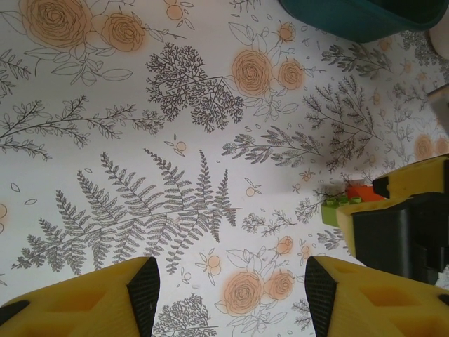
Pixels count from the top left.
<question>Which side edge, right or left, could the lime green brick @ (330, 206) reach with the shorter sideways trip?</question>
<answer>right</answer>
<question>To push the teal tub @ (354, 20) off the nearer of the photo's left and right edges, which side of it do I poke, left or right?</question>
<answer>left</answer>
